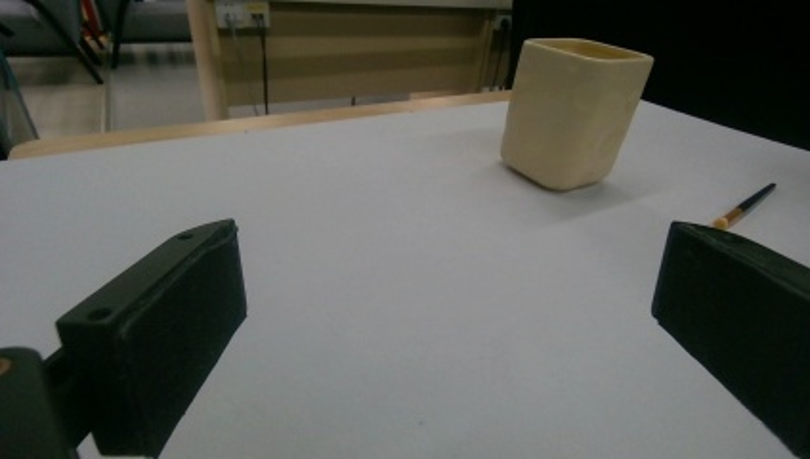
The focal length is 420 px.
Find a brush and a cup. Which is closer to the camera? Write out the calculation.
Brush: pixel (746, 203), depth: about 36.3 cm
Cup: pixel (575, 108), depth: about 31.4 cm
Depths: 31.4 < 36.3
Answer: cup
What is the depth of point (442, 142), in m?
0.44
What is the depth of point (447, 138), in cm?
45.1
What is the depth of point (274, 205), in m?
0.31
